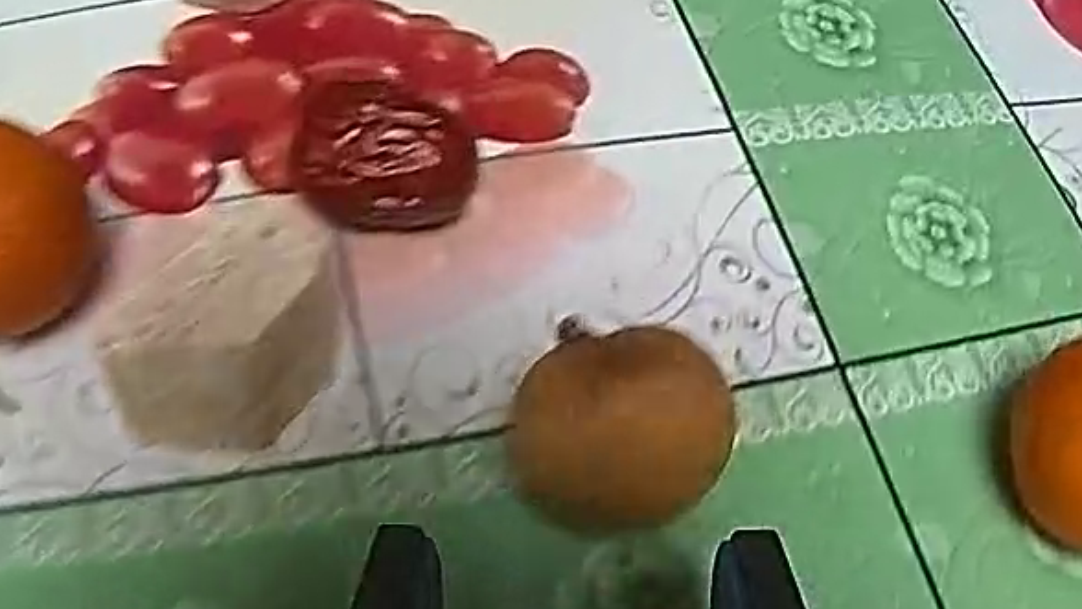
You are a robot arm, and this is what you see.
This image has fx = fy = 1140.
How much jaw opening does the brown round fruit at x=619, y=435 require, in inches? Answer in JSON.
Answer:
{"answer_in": 1}
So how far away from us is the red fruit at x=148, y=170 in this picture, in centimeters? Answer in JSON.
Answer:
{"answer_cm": 17}
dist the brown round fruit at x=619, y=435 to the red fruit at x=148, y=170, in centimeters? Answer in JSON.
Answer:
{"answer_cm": 9}
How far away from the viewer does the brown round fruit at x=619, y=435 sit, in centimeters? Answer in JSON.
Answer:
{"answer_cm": 13}
